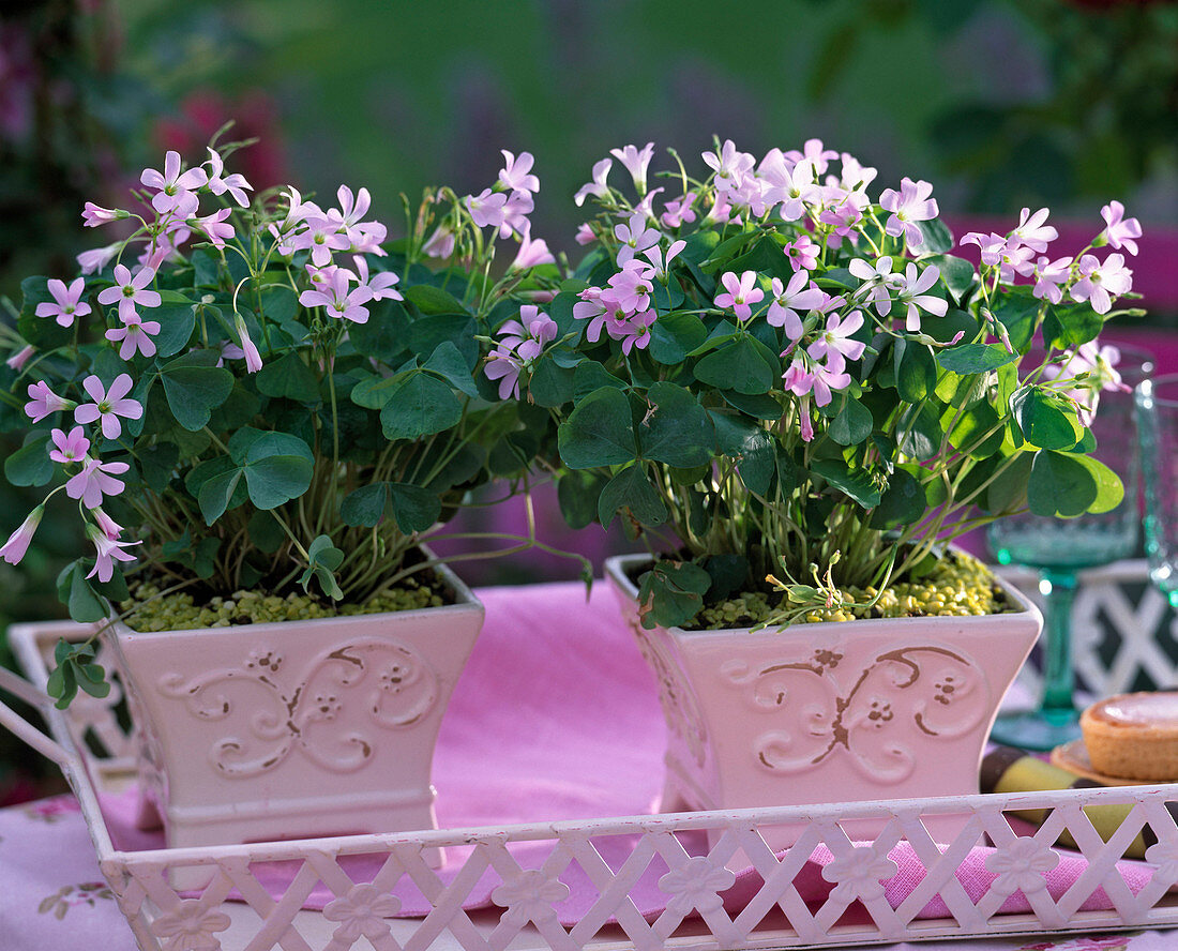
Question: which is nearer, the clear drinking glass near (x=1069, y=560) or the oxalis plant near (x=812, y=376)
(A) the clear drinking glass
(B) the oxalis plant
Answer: (B)

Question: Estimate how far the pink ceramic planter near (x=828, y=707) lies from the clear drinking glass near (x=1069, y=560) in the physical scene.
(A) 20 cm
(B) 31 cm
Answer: (A)

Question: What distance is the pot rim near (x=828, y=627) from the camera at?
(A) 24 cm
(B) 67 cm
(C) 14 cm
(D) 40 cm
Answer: (B)

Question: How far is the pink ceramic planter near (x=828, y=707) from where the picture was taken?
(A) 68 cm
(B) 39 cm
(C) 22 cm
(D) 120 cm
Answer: (A)

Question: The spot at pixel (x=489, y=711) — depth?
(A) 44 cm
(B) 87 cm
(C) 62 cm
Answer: (B)

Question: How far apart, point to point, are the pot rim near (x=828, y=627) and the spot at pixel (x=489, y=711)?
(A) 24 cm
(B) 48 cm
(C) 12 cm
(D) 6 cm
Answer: (A)

